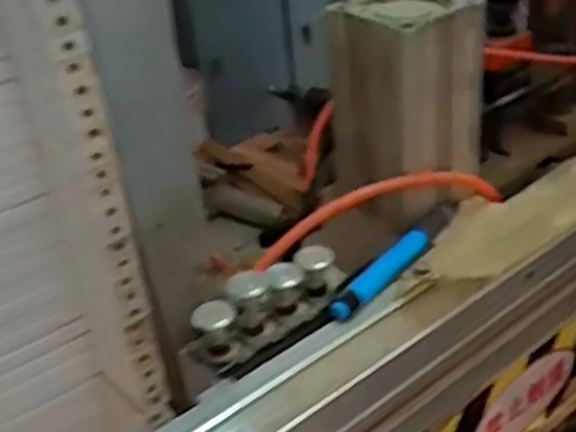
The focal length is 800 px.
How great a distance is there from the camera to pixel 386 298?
0.402 meters

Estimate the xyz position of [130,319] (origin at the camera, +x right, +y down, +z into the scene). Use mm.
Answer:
(-116, 77, 598)

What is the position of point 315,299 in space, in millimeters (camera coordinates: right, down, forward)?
(14, 42, 402)

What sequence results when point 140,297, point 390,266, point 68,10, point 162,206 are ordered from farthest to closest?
point 162,206, point 140,297, point 68,10, point 390,266

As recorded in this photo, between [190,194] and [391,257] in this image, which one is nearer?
[391,257]

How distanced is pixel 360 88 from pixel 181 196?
620 mm

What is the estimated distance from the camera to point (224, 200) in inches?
43.47

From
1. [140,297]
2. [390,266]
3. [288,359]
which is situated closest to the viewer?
[288,359]

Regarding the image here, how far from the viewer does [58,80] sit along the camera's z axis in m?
0.481

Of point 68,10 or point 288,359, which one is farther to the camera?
point 68,10

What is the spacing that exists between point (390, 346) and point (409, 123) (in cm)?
12.0

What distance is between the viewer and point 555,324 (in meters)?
0.496

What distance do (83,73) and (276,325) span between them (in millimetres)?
206

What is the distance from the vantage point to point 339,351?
0.381m

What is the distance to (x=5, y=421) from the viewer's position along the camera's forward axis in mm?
653

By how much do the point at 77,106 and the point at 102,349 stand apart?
0.835 ft

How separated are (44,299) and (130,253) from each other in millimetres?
103

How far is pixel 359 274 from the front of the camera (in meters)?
0.405

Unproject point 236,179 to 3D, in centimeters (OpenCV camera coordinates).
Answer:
(-7.2, -5.1, 112.5)

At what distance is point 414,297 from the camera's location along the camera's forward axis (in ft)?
1.339

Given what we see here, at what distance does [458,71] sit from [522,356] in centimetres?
18.0

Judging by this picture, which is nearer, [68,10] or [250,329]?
[250,329]

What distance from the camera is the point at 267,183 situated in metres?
1.150
